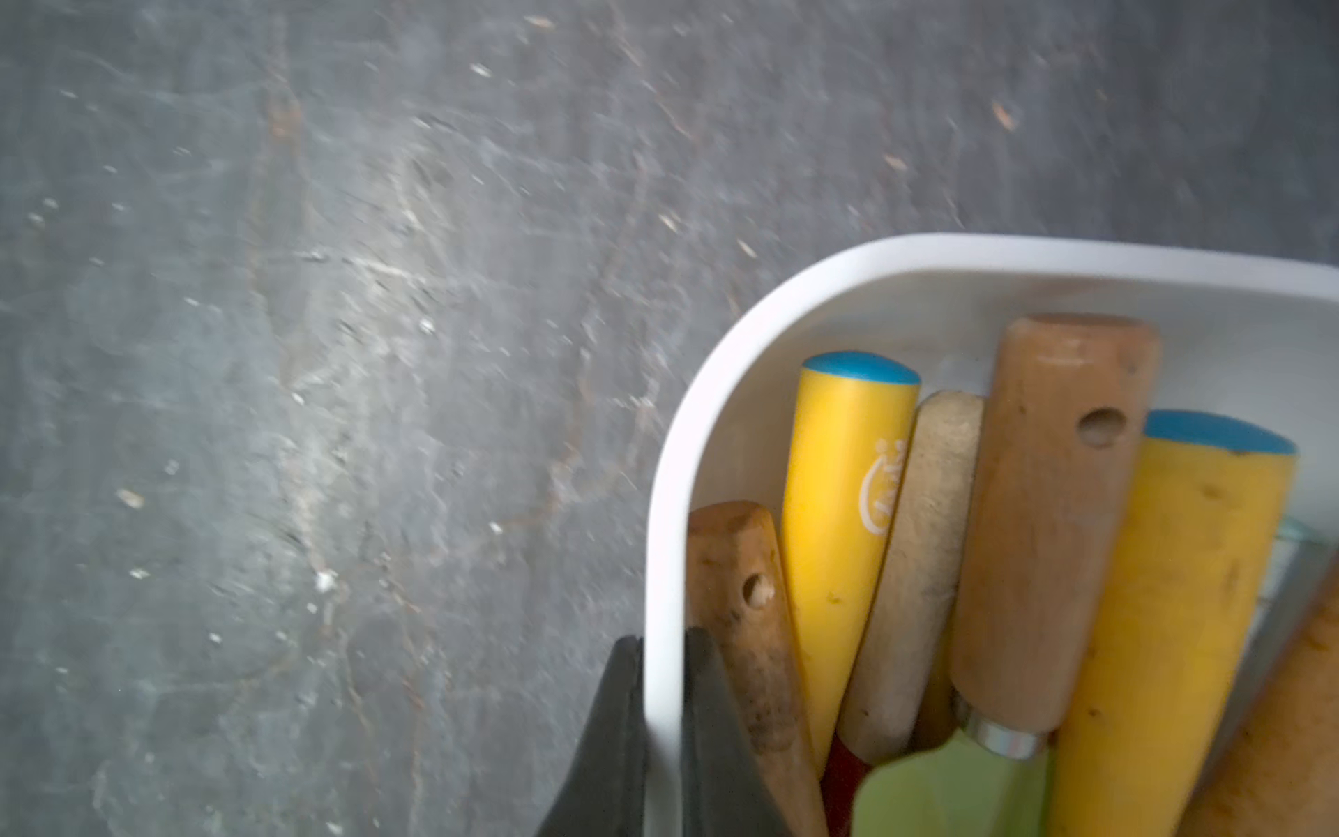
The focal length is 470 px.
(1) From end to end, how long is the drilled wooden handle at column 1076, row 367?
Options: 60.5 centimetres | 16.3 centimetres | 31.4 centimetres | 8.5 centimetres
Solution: 8.5 centimetres
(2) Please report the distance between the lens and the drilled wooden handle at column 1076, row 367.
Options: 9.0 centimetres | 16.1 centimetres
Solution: 9.0 centimetres
